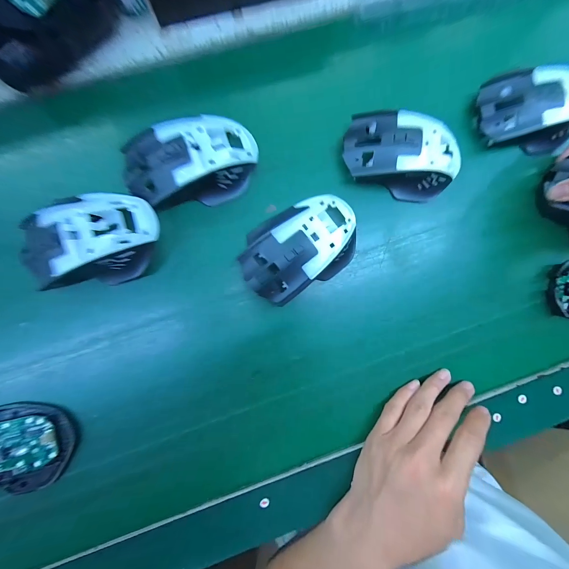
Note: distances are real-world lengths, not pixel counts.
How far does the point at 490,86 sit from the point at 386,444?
0.346 metres

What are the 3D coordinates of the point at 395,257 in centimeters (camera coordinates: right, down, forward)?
(10.9, -2.7, 25.8)

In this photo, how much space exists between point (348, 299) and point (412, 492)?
15.6 centimetres

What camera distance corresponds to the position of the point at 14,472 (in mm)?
217

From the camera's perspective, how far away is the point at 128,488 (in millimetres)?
238

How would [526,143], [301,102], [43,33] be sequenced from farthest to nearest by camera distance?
1. [301,102]
2. [526,143]
3. [43,33]

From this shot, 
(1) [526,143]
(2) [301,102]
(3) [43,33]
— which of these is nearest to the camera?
(3) [43,33]

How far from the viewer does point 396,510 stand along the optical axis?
0.199 m

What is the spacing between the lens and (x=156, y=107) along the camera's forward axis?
11.60 inches

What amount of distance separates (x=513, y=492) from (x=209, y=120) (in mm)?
720

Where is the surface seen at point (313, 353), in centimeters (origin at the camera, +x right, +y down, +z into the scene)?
(2.7, 6.6, 25.0)

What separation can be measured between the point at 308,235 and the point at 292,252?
0.064 ft

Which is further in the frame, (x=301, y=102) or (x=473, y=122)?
(x=301, y=102)

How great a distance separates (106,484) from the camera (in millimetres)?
237

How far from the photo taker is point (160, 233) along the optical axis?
226 millimetres

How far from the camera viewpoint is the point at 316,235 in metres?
0.222

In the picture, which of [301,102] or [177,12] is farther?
[301,102]

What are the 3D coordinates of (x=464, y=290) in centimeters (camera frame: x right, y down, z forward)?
(18.3, 0.6, 26.6)

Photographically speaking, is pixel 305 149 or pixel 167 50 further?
pixel 305 149

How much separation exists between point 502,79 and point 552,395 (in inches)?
12.27

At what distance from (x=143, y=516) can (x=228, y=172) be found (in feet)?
1.041

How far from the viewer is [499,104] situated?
245 millimetres

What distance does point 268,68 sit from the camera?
13.37 inches
